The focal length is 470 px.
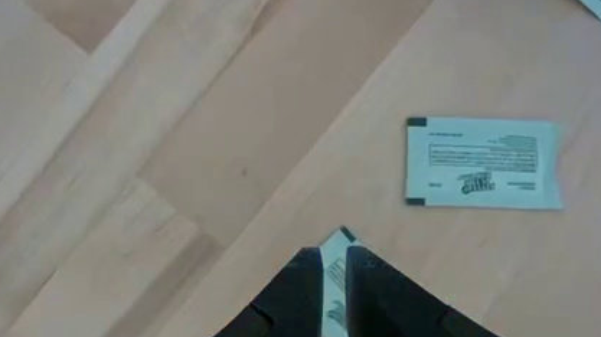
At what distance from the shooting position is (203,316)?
177 mm

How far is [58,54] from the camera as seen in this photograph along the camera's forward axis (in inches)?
7.32

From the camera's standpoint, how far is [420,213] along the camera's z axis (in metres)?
0.185

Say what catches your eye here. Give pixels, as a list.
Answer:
- packet (336, 275)

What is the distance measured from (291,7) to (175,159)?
0.254ft

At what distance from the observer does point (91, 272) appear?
0.177 metres

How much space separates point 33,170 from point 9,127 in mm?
21

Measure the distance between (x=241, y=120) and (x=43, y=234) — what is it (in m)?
0.090

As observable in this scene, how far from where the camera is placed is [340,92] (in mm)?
189

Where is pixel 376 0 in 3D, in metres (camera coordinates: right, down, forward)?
(0.031, -0.068, 0.194)

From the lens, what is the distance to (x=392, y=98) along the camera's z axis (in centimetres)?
19.0

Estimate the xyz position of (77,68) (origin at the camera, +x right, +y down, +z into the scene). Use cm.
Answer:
(-9.1, -4.1, 18.6)

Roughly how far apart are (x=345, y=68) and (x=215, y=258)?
0.092 metres

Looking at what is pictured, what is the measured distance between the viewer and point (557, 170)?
190 mm

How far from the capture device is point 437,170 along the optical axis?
0.187 metres
